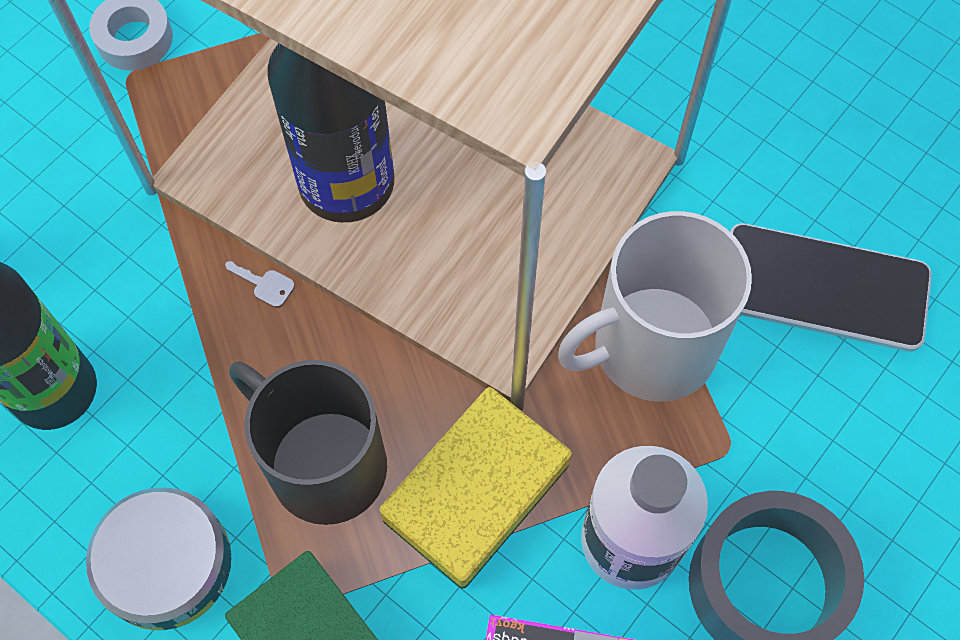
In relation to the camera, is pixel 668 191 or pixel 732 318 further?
pixel 668 191

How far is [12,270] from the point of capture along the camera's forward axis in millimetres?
719

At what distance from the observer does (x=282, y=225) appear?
876mm

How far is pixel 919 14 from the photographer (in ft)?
3.16

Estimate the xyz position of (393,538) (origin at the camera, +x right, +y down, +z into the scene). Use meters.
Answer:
(-0.056, 0.141, 0.798)

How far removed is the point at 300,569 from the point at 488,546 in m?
0.12

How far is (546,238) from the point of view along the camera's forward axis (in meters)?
0.87

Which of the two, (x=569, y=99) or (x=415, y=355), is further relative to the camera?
(x=415, y=355)

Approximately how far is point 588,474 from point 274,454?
208 millimetres

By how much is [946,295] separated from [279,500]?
483 millimetres

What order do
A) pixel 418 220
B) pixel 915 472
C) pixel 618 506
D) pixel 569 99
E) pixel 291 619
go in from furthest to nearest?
pixel 418 220, pixel 915 472, pixel 291 619, pixel 618 506, pixel 569 99

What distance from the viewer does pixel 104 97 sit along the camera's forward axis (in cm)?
78.1

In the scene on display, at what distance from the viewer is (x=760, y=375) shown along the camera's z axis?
0.84 m

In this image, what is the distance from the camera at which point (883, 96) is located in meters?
0.93

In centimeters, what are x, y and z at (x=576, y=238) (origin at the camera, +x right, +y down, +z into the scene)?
(6.8, -5.8, 87.2)

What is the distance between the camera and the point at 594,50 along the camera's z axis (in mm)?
569

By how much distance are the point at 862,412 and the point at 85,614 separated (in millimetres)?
526
